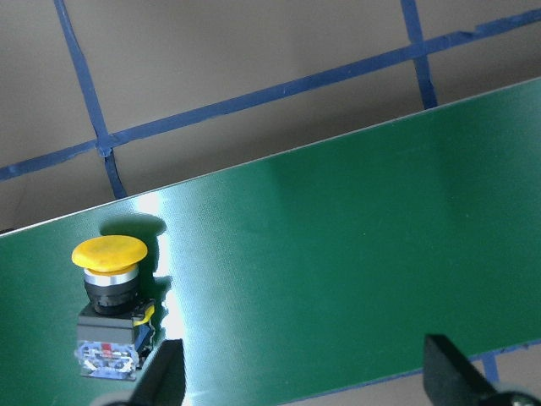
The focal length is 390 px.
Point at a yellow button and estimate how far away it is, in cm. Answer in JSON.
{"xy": [106, 254], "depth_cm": 22.6}
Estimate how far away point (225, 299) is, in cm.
23.9
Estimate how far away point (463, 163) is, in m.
0.221
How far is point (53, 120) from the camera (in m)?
0.298
